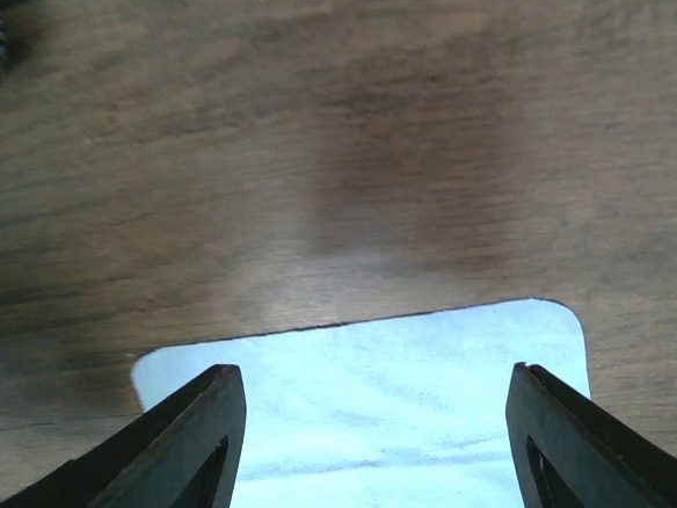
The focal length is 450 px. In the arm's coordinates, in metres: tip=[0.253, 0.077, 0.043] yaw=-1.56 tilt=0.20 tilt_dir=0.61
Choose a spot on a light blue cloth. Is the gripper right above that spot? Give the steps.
Light blue cloth: at (379, 412)
Spot straight below the gripper: (389, 320)
Offset right in the image ≈ -0.002 m
Offset up in the image ≈ -0.031 m
Image right, in the arm's axes = (cos(yaw), sin(yaw)) = (cos(-1.56), sin(-1.56)) = (0.011, -1.000)
Image up, in the arm's axes = (-sin(yaw), cos(yaw)) = (1.000, 0.011)
Move = offset right × image right + offset up × image up = -0.002 × (0.011, -1.000) + (-0.031) × (1.000, 0.011) = (-0.031, 0.002) m
New position = tip + move = (0.253, 0.077) + (-0.031, 0.002) = (0.222, 0.079) m
Distance to move = √((-0.031)² + 0.002²) = 0.031 m
Lined up (within 0.02 m)? 0.031 ≥ 0.02, so no
